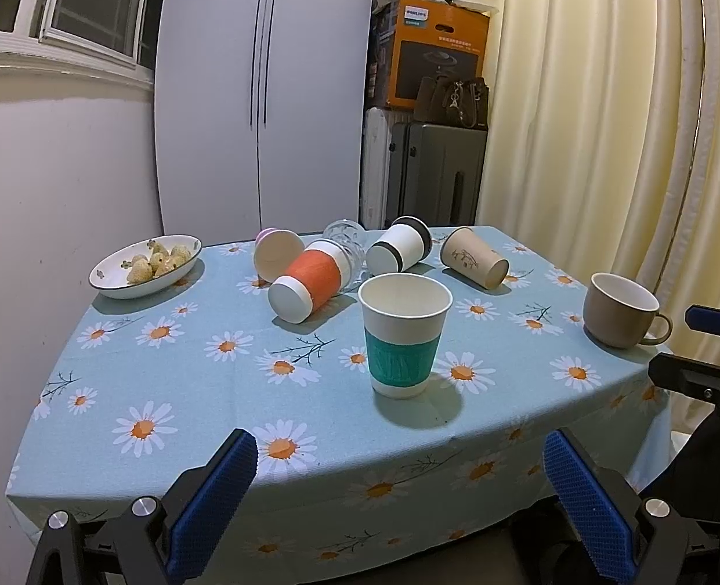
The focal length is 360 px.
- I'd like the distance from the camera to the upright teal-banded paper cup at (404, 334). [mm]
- 261 millimeters.
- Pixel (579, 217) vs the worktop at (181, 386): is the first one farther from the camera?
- Yes.
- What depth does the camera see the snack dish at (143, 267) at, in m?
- 0.478 meters.
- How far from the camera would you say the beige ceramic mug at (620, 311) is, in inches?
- 13.2 inches.
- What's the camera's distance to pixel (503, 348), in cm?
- 36.9 centimeters.
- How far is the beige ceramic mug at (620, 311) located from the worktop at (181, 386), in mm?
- 479 millimeters.
